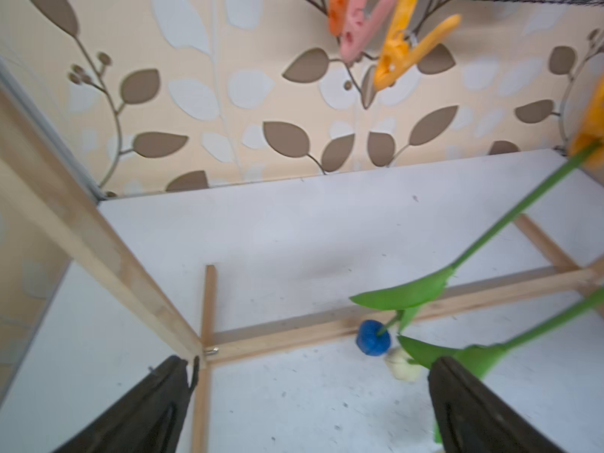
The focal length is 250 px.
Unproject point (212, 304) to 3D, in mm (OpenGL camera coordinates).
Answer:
(-135, -110, -389)

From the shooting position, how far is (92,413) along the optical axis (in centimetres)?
31.8

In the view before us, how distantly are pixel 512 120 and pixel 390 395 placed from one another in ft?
2.121

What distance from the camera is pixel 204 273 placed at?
43.6 centimetres

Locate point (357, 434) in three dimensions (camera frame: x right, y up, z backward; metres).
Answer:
(0.066, -0.227, -0.293)

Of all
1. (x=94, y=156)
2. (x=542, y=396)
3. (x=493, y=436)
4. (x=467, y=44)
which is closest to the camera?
(x=493, y=436)

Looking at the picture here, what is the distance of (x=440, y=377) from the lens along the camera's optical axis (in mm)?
86

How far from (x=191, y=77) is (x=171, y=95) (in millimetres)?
53

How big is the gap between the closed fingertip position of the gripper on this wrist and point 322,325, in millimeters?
277

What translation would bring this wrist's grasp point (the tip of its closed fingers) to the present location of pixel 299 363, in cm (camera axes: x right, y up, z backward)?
(-0.6, -12.3, -24.7)

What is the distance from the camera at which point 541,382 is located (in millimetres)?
317

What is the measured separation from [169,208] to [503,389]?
62.9cm

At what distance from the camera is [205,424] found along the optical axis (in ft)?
0.966

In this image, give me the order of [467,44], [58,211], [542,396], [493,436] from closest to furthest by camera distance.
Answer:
1. [493,436]
2. [58,211]
3. [542,396]
4. [467,44]

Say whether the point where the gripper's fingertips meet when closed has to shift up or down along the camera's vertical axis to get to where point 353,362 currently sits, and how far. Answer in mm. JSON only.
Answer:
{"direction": "down", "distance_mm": 122}

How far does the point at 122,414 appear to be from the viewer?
0.068m

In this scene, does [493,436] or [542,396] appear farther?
[542,396]

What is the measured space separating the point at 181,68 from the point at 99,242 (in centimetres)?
40.3

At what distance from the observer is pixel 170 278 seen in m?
0.432

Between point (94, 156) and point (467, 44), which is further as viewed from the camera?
point (94, 156)

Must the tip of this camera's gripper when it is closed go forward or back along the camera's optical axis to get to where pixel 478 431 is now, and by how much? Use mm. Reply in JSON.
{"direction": "back", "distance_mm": 27}

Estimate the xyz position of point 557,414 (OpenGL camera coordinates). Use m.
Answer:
(0.312, -0.215, -0.296)

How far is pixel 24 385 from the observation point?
1.123 feet

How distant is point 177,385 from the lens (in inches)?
3.55

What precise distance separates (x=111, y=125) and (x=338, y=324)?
1.772 ft

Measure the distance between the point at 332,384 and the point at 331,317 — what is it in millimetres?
84

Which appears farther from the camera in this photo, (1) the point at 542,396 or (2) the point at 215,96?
(2) the point at 215,96
